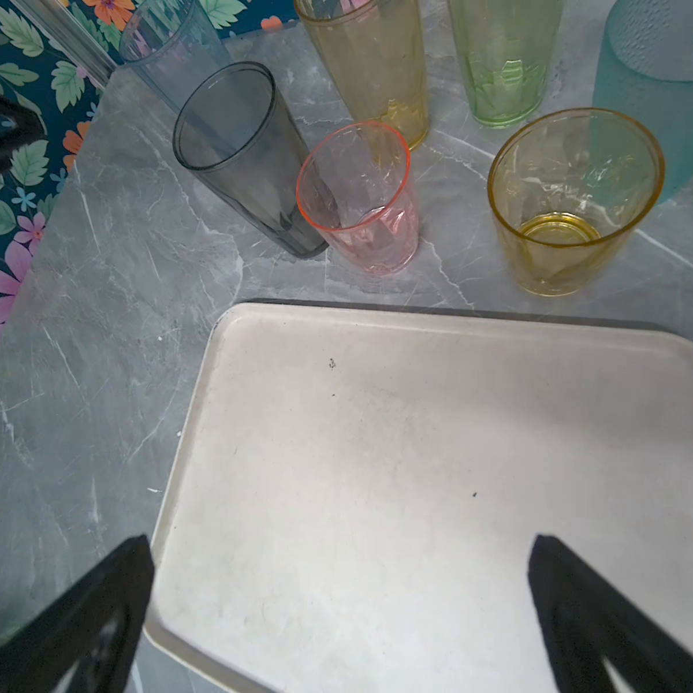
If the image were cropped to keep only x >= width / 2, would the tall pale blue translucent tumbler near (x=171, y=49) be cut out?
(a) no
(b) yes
b
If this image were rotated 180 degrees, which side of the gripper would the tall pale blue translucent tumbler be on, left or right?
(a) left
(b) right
b
